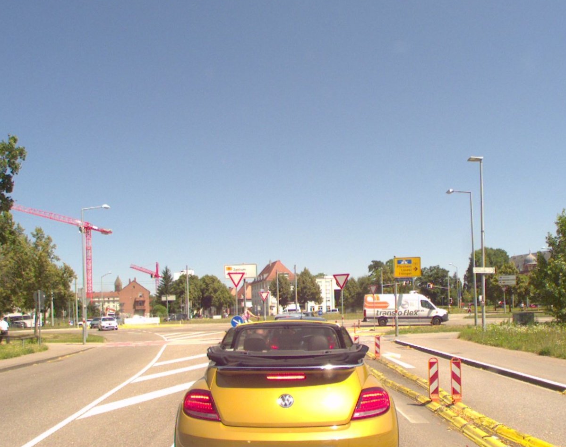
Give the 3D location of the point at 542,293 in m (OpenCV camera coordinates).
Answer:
(13.36, 3.64, 23.20)

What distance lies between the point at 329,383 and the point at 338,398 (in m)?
0.18

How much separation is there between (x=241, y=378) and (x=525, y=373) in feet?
28.1

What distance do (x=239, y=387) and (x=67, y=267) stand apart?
36777 mm

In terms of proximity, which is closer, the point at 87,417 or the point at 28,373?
the point at 87,417

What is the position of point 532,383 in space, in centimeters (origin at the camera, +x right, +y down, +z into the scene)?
(506, 319, 880)

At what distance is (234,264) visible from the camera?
25691mm

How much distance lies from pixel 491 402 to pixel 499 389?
4.13 feet

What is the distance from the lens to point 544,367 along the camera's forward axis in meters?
10.1

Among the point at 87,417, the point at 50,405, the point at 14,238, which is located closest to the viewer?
the point at 87,417

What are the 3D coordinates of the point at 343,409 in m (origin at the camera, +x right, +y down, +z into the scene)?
(0.44, 1.33, 3.13)

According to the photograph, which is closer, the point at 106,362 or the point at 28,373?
the point at 28,373

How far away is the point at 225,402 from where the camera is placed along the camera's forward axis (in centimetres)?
325

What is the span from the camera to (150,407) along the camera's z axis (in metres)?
7.07

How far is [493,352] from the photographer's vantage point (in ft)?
44.7

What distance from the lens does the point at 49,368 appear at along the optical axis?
14813 millimetres

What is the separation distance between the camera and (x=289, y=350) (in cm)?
449

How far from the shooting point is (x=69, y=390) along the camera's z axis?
31.3 feet

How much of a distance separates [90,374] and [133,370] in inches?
45.0

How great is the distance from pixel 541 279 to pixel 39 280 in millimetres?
35331

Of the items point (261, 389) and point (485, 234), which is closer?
point (261, 389)

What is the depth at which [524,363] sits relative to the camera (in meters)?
10.9

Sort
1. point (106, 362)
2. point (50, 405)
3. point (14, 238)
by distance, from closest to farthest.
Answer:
1. point (50, 405)
2. point (106, 362)
3. point (14, 238)
